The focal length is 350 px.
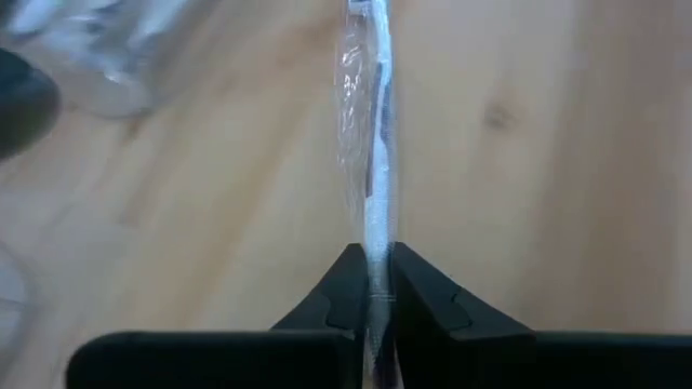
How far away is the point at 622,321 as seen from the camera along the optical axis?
90mm

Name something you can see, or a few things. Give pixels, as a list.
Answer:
- clear-wrapped toothbrush (371, 129)

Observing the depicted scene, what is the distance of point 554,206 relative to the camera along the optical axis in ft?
0.344

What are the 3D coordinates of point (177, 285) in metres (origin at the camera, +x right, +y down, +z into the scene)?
(-0.057, 0.030, 0.117)

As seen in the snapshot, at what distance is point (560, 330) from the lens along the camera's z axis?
9.2 centimetres

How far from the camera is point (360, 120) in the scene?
13.2 cm

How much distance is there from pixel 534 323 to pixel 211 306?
0.315 ft

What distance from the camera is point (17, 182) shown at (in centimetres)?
15.0

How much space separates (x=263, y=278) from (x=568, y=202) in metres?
0.097

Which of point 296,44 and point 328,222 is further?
point 296,44

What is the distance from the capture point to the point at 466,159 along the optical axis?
0.382 ft

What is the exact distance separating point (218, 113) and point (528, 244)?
0.409ft

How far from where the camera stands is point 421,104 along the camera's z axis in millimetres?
129

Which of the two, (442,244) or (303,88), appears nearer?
(442,244)

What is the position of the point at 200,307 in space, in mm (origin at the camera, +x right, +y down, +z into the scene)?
(-48, 35, 113)

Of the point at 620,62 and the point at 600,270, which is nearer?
the point at 600,270

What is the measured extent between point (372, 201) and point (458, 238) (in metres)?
0.029

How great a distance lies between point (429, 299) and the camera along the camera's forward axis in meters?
0.069
